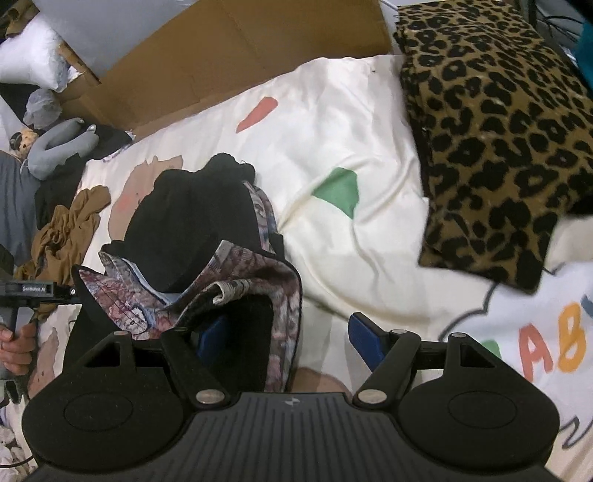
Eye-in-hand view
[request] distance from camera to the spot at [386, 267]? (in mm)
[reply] 188 mm
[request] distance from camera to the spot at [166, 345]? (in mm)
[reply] 80 mm
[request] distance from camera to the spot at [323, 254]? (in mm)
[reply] 218 mm
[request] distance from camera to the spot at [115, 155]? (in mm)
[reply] 633 mm
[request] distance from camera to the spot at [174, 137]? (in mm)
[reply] 465 mm
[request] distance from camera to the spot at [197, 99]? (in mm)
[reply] 563 mm
